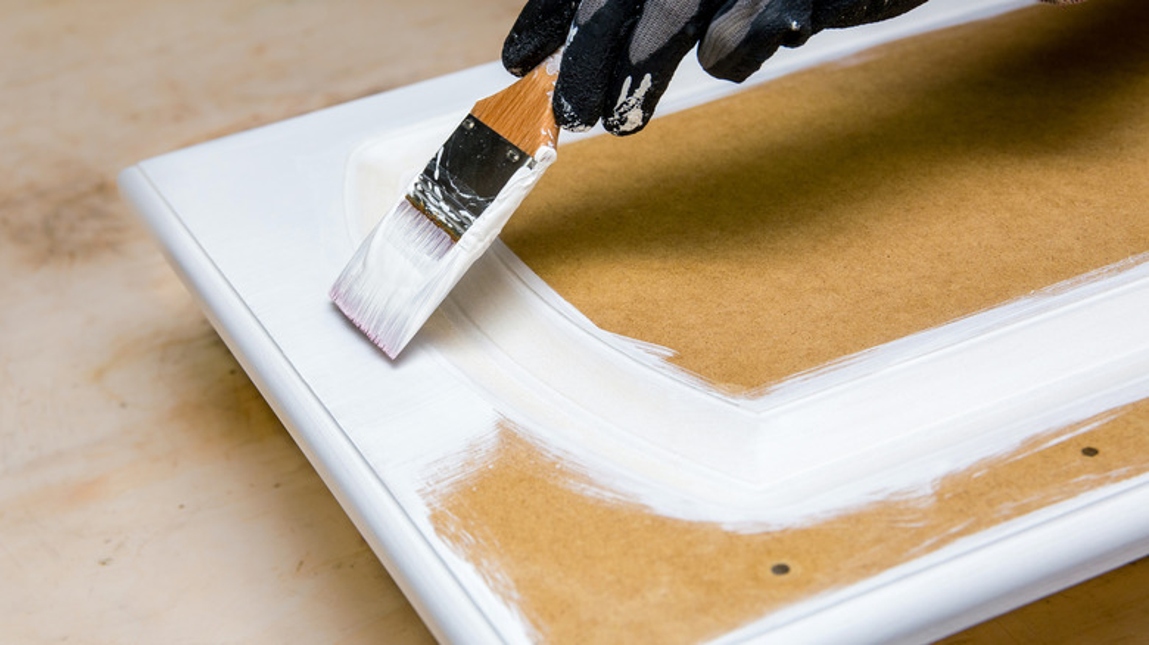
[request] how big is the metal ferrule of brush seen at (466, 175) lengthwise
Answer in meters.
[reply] 0.055 m.
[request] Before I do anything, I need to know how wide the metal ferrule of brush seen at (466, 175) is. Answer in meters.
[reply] 0.037 m.
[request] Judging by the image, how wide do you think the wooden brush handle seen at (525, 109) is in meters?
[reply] 0.050 m.
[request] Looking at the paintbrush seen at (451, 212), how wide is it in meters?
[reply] 0.048 m.
